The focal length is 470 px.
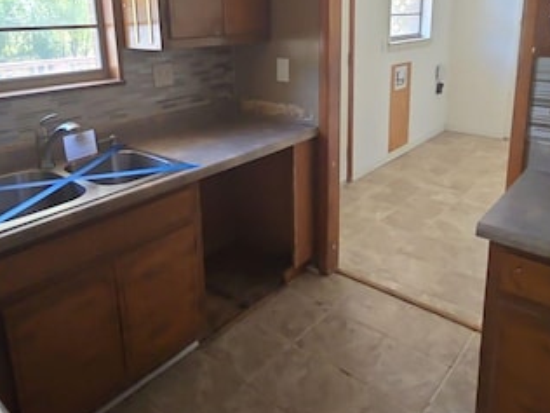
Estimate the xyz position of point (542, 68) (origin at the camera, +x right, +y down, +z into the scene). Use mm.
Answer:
(984, -509, 1629)

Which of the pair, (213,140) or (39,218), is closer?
(39,218)

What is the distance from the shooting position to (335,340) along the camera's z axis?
7.45ft

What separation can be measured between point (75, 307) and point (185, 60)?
135 centimetres

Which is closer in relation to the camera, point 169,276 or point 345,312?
point 169,276

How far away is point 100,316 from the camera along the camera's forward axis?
1.78m

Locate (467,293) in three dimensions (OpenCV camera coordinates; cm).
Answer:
(102, 44, 255)

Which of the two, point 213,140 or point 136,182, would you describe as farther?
point 213,140

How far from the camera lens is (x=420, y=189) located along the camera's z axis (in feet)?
12.7

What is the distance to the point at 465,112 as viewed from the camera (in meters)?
5.33

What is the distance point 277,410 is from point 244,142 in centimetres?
112

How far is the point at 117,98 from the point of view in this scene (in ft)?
7.26

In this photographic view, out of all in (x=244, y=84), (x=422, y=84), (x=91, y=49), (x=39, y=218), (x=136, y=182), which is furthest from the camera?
(x=422, y=84)

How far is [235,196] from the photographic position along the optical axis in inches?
114

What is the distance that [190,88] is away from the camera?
8.22ft

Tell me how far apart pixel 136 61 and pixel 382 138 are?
8.84 feet

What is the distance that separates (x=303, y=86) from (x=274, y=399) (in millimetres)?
1460

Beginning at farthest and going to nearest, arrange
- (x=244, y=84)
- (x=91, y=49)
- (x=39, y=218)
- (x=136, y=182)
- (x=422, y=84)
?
(x=422, y=84) → (x=244, y=84) → (x=91, y=49) → (x=136, y=182) → (x=39, y=218)

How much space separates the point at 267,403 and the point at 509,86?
436cm

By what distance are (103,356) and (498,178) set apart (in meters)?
3.48

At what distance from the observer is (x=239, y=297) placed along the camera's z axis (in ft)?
8.49

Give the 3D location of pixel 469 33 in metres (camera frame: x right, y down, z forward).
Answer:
(2.21, -1.97, 5.00)

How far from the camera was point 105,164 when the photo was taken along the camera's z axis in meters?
2.11
